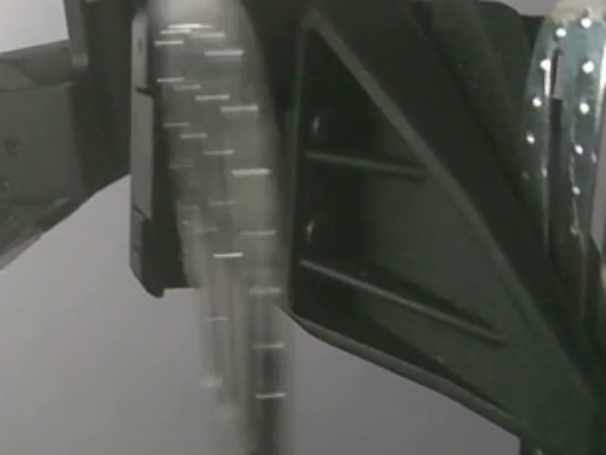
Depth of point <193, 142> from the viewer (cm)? 18.0 centimeters
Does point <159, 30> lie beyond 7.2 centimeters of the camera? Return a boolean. True
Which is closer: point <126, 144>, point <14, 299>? Point <126, 144>
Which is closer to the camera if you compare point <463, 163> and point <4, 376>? Point <463, 163>
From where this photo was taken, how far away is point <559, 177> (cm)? 13.6 centimeters
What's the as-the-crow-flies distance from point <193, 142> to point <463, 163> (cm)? 5.9 centimeters
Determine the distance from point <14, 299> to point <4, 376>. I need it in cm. 6.7 centimeters
